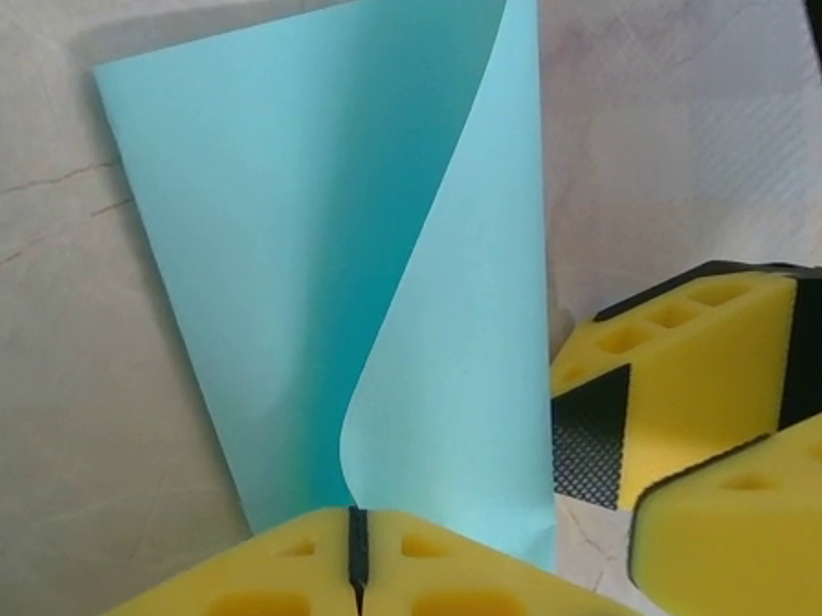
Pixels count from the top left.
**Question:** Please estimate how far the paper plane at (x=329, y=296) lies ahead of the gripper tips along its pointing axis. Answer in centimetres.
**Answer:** 2.1cm

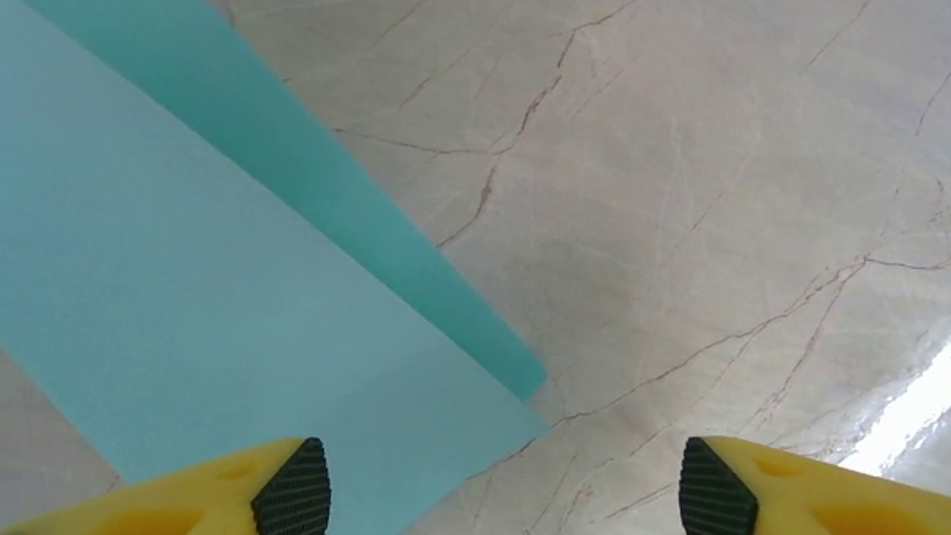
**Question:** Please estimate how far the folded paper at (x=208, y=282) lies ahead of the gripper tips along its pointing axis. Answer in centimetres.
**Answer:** 6.9cm

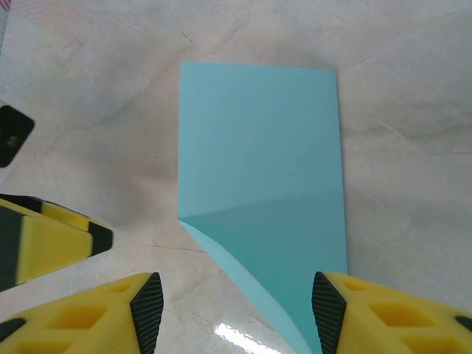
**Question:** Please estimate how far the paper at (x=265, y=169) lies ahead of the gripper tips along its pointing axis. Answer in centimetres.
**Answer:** 7.7cm

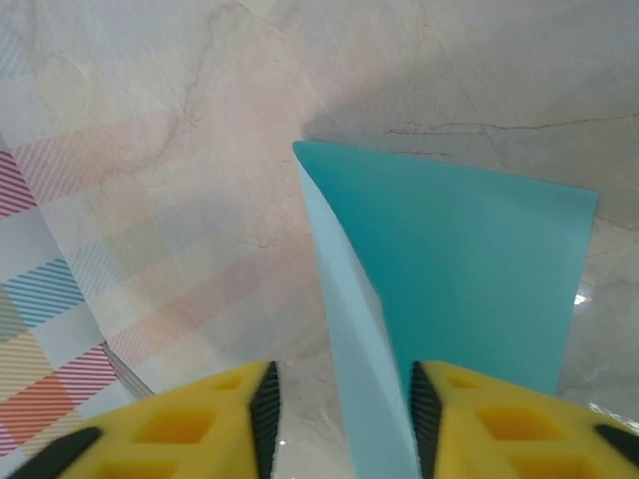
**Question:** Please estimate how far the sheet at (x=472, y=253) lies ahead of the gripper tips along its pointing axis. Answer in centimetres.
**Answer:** 4.0cm

